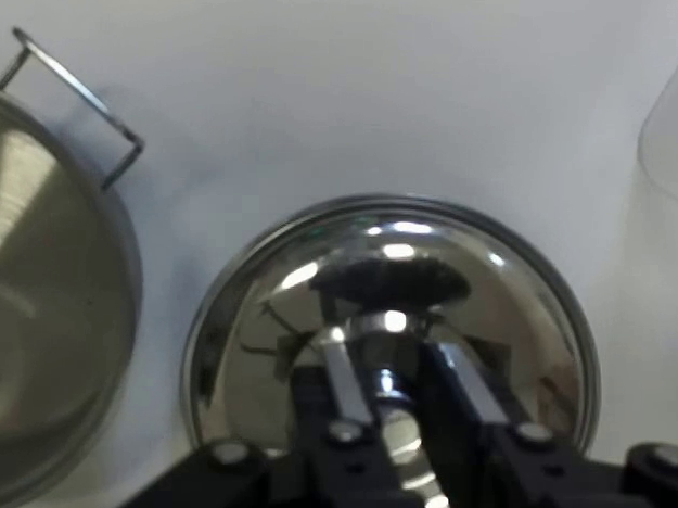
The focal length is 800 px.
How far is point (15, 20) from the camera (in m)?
0.193
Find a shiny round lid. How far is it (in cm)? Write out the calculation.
Position in the image: (403, 266)
Opposite edges: (194, 323), (586, 322)
Span in pixels = √((586 - 194)² + (323 - 322)²) = 392 px
True span ≈ 8.9 cm
Distance from the camera = focal length · true span / span in pixels = 800 · 8.9 / 392 = 18.2 cm
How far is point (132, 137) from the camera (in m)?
0.194
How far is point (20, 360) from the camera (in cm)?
20.5
